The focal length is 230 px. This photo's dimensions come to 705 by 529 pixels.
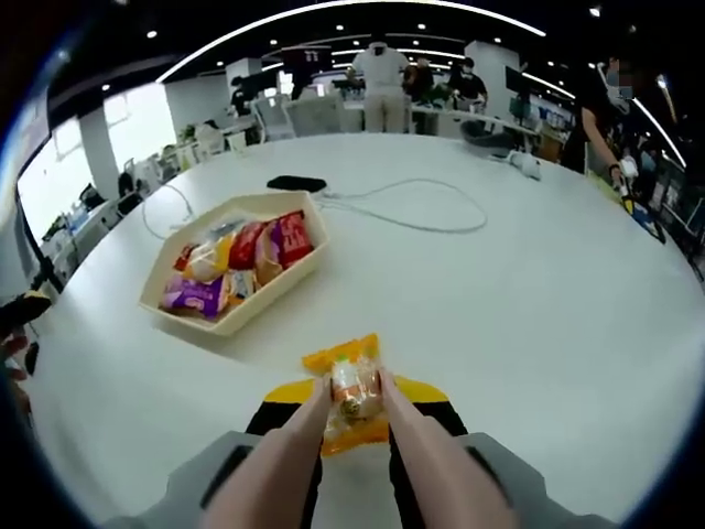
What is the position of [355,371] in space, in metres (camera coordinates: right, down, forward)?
(-0.001, 0.053, 0.116)

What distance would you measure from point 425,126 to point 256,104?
181.5 centimetres

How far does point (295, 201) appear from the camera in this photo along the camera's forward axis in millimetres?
267

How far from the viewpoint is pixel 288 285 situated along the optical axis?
178 mm

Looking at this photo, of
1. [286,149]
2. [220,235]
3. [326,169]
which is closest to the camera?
[220,235]

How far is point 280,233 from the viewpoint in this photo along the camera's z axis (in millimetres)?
212

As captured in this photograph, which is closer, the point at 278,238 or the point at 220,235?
the point at 278,238

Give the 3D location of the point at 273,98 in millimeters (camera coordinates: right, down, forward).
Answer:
(-721, -1512, 1516)

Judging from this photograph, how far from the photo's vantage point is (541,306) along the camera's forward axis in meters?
0.158

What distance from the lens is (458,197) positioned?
30.8 cm

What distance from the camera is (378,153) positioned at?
492 mm

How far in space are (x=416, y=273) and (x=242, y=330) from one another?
0.501ft

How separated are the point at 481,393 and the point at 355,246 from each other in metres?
0.174

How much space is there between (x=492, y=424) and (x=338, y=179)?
38.6cm

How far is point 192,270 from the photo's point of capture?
184mm

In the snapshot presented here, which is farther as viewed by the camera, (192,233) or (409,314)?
(192,233)

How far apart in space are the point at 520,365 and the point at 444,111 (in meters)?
2.560

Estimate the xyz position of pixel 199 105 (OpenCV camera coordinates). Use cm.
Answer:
(-364.5, -389.6, 342.3)

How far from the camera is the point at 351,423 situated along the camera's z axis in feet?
0.350

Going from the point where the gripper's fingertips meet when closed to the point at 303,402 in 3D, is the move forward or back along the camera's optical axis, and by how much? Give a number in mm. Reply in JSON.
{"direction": "back", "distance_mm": 47}

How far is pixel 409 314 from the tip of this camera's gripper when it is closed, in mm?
55

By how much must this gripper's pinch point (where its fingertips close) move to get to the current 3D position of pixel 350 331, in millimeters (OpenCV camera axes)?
(-16, -14, 35)

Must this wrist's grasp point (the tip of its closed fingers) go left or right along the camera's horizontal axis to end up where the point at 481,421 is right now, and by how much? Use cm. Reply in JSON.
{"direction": "right", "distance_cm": 6.4}

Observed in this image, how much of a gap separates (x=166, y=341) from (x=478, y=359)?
25.7 centimetres

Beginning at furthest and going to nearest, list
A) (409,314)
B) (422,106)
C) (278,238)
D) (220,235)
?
(422,106) > (220,235) > (278,238) > (409,314)

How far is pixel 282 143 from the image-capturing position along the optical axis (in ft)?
2.320

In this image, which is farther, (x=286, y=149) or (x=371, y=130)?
(x=371, y=130)
